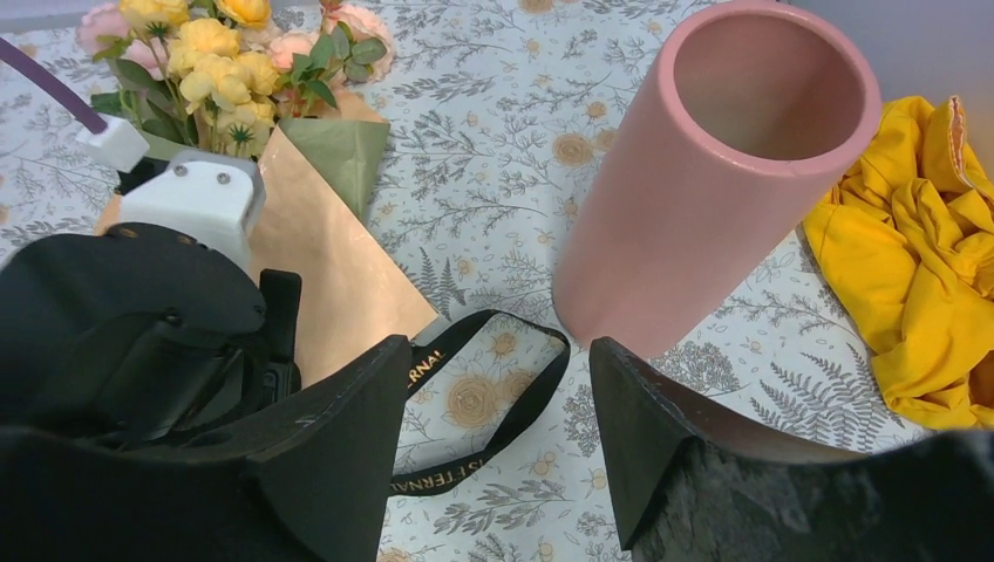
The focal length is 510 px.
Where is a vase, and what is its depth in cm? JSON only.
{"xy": [747, 129], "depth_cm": 26.3}
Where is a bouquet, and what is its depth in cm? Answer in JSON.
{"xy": [218, 75], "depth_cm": 44.4}
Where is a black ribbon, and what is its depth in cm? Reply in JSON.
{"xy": [433, 480], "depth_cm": 39.0}
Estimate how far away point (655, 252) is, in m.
0.260
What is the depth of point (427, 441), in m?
0.417
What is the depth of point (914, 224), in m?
0.418
